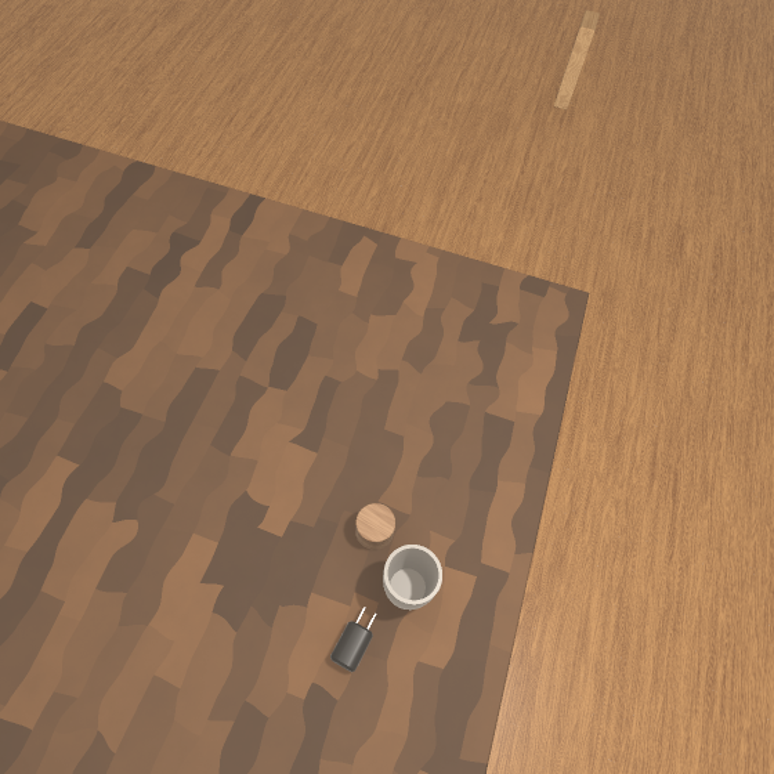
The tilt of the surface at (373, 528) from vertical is 90°.
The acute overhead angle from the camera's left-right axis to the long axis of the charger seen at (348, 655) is 62°.
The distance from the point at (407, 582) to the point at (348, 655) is 97mm.
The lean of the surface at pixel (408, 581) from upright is 90°.
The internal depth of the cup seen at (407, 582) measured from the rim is 62mm.
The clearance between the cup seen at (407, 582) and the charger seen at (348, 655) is 19mm.
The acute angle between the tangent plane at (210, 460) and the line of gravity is 90°.
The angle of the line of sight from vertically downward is 29°.
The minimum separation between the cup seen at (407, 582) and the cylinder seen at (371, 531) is 22mm.
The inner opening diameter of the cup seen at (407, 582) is 50mm.
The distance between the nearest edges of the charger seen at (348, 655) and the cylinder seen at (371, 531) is 63mm.
